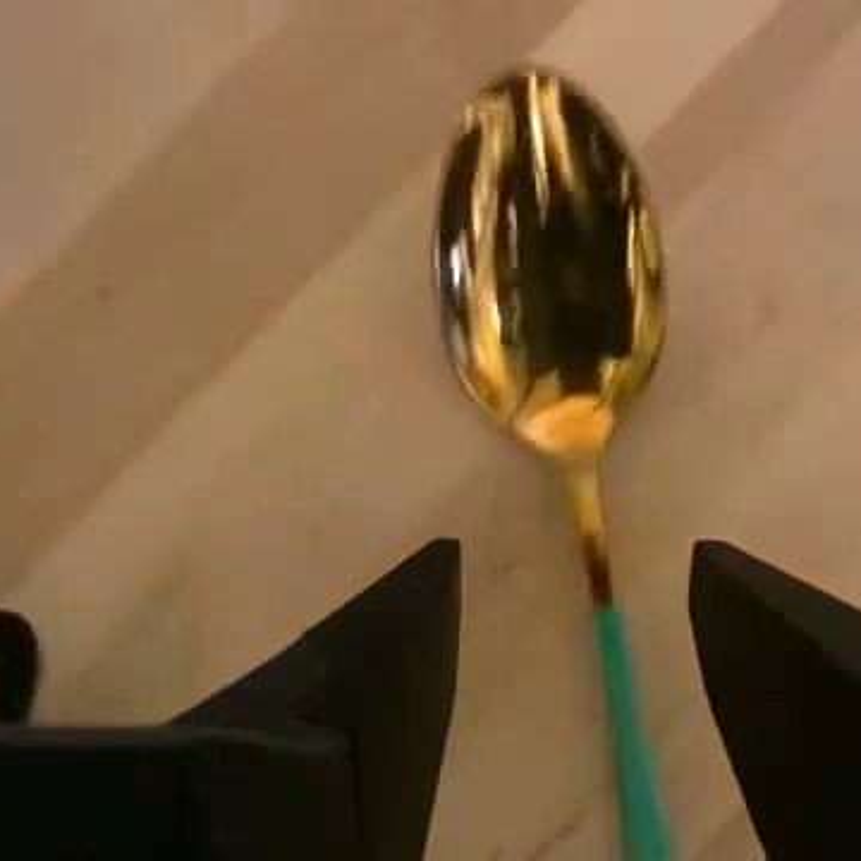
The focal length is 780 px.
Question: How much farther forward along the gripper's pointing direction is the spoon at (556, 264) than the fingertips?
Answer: 34 mm forward.

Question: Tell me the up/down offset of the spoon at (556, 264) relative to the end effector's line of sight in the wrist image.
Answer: Roughly 39 mm up.

